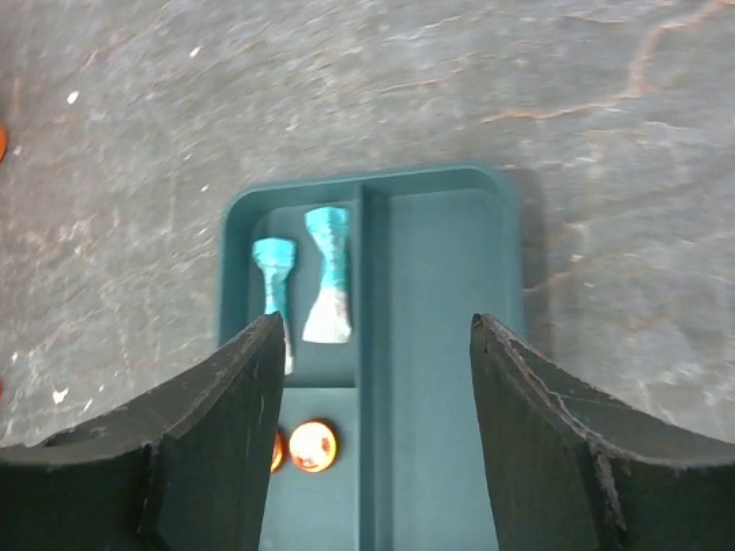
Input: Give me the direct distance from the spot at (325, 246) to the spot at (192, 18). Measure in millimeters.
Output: 197
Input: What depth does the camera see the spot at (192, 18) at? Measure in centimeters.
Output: 39.0
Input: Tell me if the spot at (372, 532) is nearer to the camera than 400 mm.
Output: Yes
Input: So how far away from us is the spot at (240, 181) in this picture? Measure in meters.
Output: 0.353
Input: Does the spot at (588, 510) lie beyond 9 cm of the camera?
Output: No
